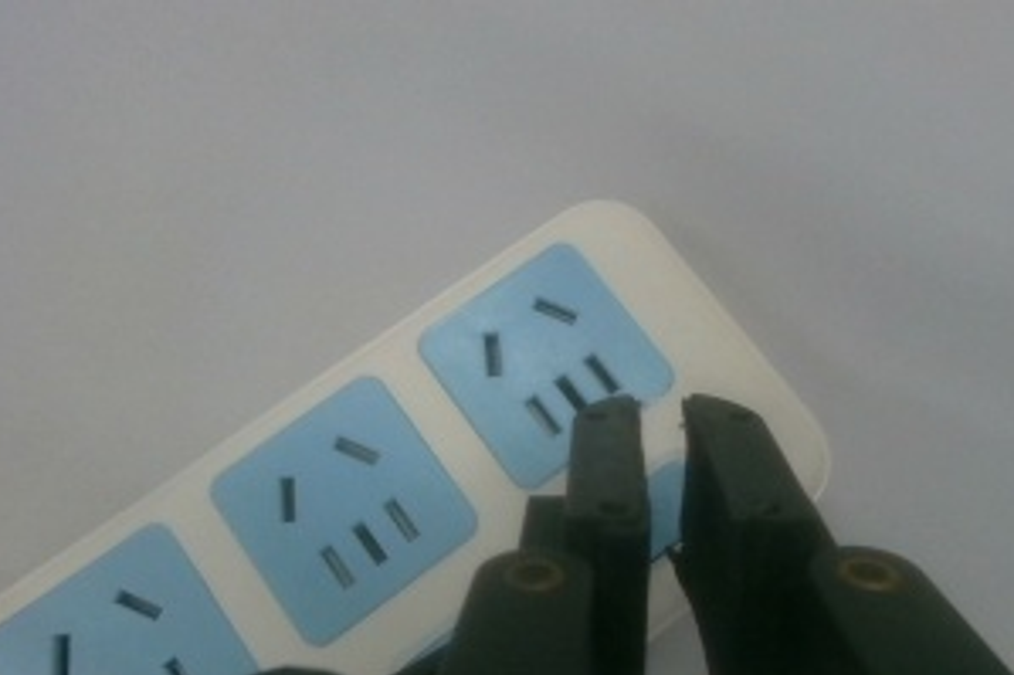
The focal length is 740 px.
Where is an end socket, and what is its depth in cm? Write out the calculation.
Location: (544, 361)
Opposite edges: (469, 418), (621, 304)
Apparent size = sqrt((621 - 469)^2 + (418 - 304)^2) = 190 px
True size ≈ 3.4 cm
Depth = focal length * true size / apparent size = 740 * 3.4 / 190 = 13.2 cm
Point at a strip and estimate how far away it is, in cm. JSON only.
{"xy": [337, 510], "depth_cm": 12.3}
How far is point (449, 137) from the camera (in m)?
0.172
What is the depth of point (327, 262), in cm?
16.4
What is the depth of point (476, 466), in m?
0.125
